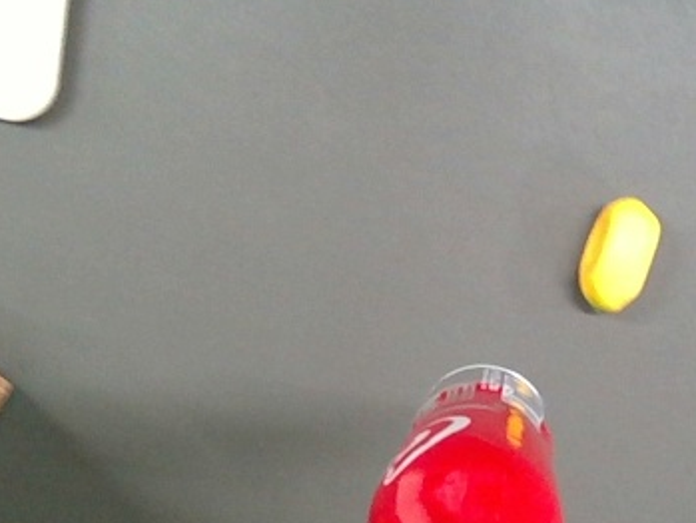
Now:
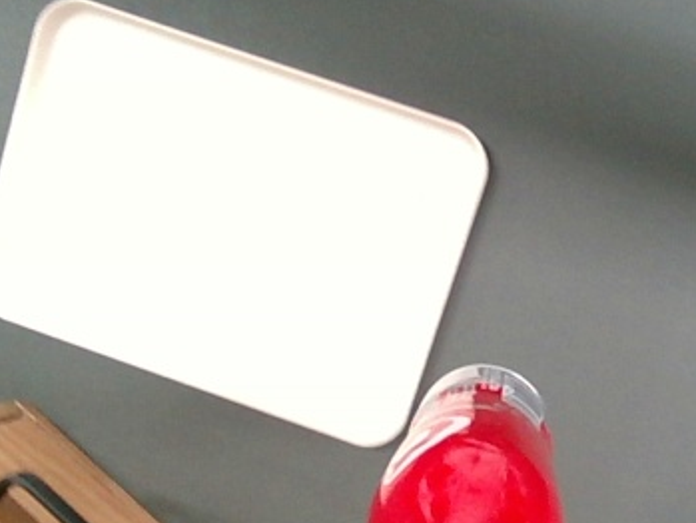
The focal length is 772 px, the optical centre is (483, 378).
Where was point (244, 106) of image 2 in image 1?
out of view
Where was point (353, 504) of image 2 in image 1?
[21, 195]
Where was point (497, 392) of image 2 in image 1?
moved
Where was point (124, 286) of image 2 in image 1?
out of view
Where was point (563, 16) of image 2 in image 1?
out of view
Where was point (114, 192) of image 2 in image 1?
out of view
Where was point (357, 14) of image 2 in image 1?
out of view
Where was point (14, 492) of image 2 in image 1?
out of view
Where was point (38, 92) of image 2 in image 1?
out of view
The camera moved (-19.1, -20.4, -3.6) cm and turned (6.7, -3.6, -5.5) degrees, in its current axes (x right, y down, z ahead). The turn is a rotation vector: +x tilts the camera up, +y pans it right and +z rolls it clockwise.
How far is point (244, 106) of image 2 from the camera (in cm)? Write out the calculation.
In image 1: out of view, so can't triangulate
Depth by eye: about 61.4 cm
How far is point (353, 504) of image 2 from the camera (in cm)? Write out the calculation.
In image 1: (21, 195)
Lens distortion: small
Without the rotation = (21, 195) rotated by (-6.7, 3.6, 5.5) degrees = (108, 254)
Shift in y = 254 - 504 = -250 px
Pixels from centre = 254 - 378 = -124 px
Depth = (focal length * move down - pixels from centre * move ahead) / shift = (772 * (-20.4) - (-124) * (-3.6)) / (-250) = (-15748.8 - 446.4) / (-250) = -16195.2 / (-250) = 64.8 cm
